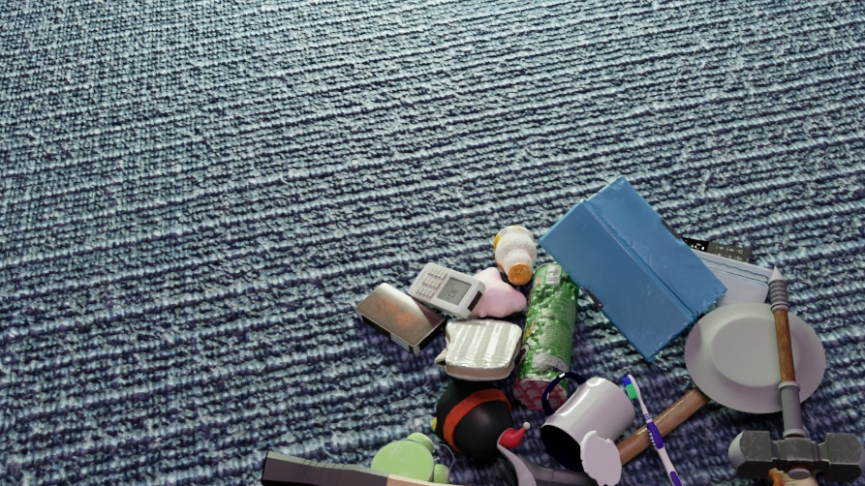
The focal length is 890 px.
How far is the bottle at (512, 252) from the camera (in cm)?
132.3
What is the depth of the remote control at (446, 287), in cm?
128.5
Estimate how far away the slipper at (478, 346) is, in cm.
116.1
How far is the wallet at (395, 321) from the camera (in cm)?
129.8
